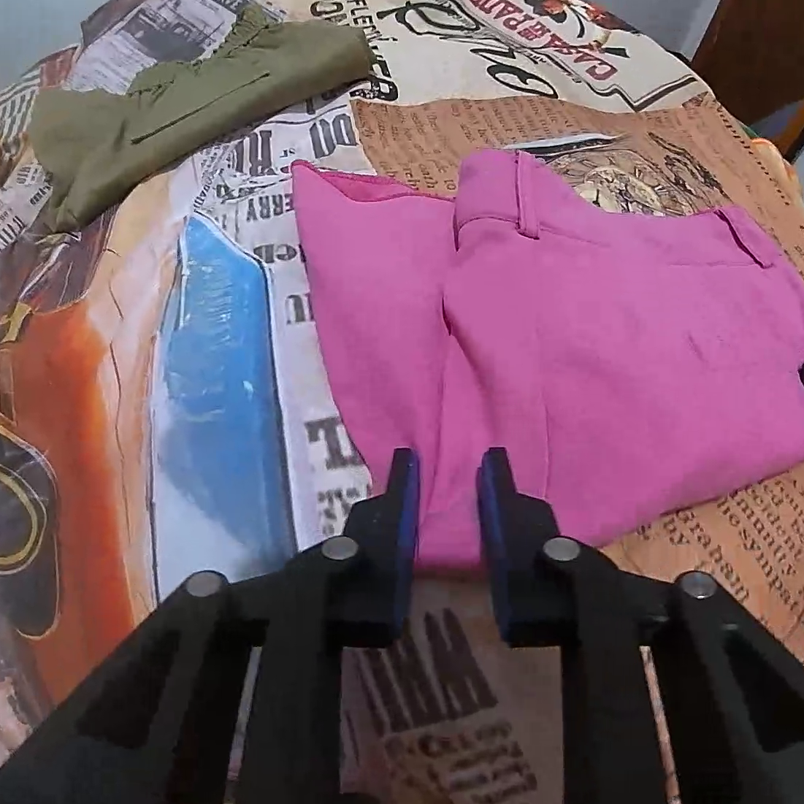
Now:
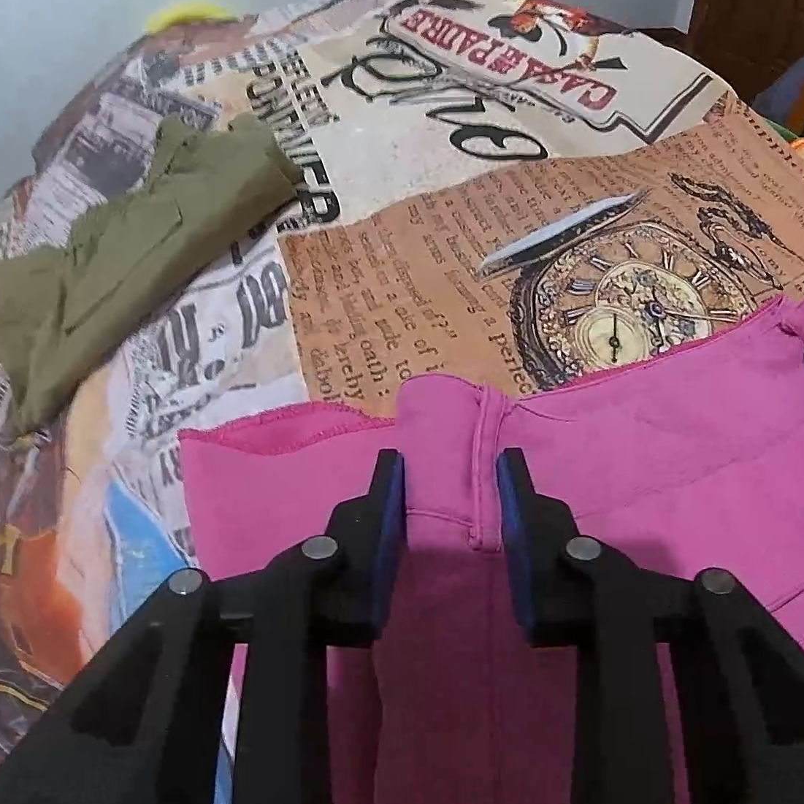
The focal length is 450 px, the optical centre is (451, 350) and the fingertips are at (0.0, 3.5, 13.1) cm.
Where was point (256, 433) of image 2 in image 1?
[347, 184]
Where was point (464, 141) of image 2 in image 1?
[497, 73]
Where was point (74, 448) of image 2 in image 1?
[118, 234]
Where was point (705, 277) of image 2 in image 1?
[664, 189]
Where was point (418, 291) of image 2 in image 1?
[456, 151]
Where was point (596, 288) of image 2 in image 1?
[585, 175]
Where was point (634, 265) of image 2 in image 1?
[614, 169]
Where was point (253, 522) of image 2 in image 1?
[350, 236]
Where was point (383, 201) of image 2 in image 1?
[432, 96]
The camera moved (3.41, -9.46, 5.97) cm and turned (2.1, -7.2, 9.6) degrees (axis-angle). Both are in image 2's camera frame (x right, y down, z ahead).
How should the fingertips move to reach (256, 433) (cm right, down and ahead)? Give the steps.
Match in image 1: (347, 184)
Lens distortion: too large to triangulate
Estimated depth ≈ 14.7 cm
Right of the camera ≈ -6.9 cm
Down from the camera ≈ 2.9 cm
Offset = (right, down, depth) − fingertips = (-6.9, 2.9, 14.7) − (0.0, 3.5, 13.1) = (-6.9, -0.6, 1.6) cm
Between the fingers? no
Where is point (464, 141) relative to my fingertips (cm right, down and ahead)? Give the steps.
Match in image 1: (497, 73)
Lens distortion: too large to triangulate
Estimated depth ≈ 27.9 cm
Right of the camera ≈ 0.9 cm
Down from the camera ≈ -14.1 cm
Offset = (right, down, depth) − fingertips = (0.9, -14.1, 27.9) − (0.0, 3.5, 13.1) = (0.9, -17.6, 14.8) cm
Between the fingers? no
